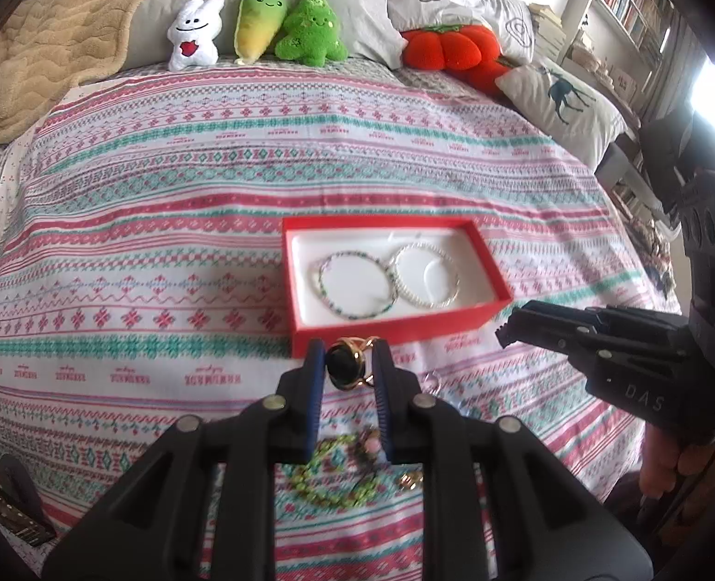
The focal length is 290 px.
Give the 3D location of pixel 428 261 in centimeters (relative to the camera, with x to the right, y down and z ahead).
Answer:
(6.2, -2.5, 24.2)

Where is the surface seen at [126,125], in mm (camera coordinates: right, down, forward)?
(-338, -238, 260)

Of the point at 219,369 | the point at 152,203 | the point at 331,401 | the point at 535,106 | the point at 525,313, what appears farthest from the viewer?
the point at 535,106

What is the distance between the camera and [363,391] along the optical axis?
0.209 meters

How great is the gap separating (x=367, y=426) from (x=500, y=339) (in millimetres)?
114

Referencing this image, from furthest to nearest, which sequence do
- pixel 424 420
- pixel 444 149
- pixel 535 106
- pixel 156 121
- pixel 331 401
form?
pixel 535 106 → pixel 444 149 → pixel 156 121 → pixel 331 401 → pixel 424 420

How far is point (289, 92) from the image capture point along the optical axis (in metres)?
0.346

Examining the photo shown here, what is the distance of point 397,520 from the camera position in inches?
6.03

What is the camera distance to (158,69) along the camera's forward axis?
36.7 cm

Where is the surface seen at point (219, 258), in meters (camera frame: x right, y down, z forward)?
(-0.117, -0.026, 0.222)

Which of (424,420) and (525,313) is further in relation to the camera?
(525,313)

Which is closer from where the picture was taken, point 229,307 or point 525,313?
point 525,313

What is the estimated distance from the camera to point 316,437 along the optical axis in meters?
0.075

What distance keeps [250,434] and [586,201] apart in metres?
0.642

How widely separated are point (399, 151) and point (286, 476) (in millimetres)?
403

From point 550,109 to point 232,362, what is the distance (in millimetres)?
929

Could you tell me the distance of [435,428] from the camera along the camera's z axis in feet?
0.225

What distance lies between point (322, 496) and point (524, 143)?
60.6 centimetres

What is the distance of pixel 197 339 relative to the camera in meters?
0.182

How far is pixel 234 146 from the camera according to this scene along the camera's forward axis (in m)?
0.279

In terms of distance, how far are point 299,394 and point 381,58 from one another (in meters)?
0.857

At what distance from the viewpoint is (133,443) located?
135mm

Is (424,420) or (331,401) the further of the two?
(331,401)
